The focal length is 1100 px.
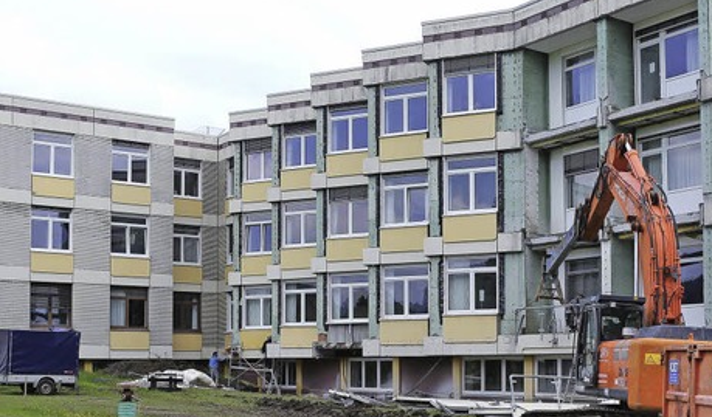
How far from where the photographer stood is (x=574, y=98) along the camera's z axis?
33.5 m

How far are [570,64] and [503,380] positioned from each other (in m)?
9.99

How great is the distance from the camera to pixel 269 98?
146 ft

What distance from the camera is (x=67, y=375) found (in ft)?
121

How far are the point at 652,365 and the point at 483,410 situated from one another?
1111 cm

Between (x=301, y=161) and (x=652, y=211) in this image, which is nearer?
(x=652, y=211)

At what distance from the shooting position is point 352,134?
133 ft

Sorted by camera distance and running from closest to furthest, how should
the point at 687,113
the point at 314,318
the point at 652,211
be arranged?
the point at 652,211, the point at 687,113, the point at 314,318

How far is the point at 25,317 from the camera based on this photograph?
4536 centimetres

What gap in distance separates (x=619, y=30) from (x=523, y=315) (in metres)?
8.92

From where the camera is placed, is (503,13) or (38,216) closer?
(503,13)

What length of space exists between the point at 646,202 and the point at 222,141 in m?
34.5

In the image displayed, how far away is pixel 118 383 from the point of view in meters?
43.6

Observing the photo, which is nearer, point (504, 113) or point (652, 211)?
point (652, 211)

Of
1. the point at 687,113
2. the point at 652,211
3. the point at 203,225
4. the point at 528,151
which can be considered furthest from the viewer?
the point at 203,225

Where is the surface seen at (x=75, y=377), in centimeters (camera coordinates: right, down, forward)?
(-943, 568, 3710)

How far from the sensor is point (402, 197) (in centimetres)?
3755

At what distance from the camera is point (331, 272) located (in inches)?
1597

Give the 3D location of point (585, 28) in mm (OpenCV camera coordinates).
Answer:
(6656, -5216, 31939)

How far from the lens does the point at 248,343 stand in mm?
45976

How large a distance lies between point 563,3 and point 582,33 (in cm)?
102

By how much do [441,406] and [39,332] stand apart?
14.0m

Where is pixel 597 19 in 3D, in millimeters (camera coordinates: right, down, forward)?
(6734, -5266, 30657)
